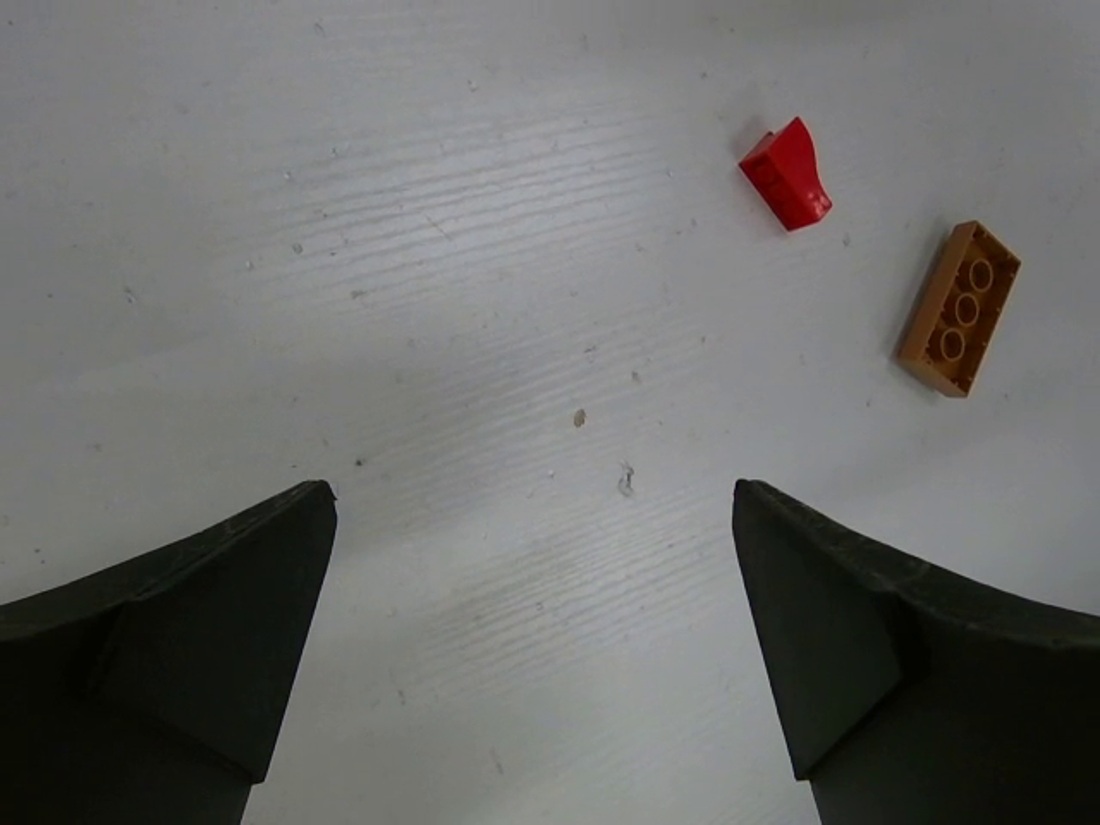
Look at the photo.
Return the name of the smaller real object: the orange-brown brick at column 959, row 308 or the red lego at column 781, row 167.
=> red lego
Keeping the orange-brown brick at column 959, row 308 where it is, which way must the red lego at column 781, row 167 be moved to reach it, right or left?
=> right
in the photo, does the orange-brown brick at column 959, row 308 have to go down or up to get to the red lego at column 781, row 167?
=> up
